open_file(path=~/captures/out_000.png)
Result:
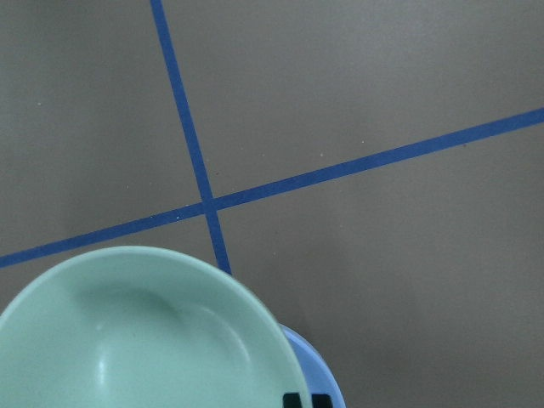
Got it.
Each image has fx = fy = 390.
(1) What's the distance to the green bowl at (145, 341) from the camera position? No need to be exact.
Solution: 18 centimeters
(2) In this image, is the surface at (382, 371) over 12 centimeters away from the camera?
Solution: yes
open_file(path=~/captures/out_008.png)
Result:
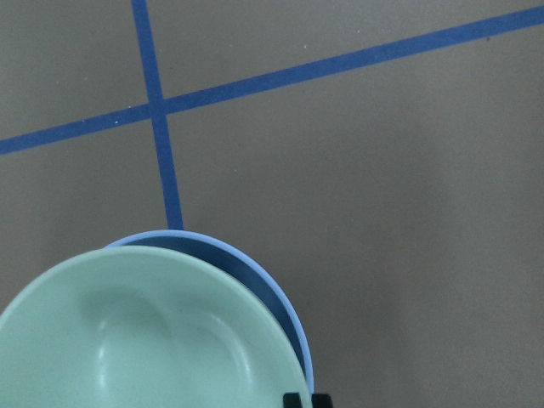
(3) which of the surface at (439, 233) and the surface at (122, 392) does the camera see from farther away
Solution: the surface at (439, 233)
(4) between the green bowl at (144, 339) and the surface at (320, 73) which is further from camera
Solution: the surface at (320, 73)
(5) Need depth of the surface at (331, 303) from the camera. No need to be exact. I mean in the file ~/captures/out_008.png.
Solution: 23 centimeters
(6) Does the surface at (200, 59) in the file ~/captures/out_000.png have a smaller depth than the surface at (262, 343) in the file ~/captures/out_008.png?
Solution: no
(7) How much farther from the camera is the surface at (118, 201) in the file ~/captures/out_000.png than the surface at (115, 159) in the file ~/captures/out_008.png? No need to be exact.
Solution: 7 centimeters
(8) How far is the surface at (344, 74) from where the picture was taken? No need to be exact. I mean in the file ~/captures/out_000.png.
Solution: 29 centimeters
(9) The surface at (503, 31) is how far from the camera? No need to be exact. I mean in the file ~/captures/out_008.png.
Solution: 22 centimeters
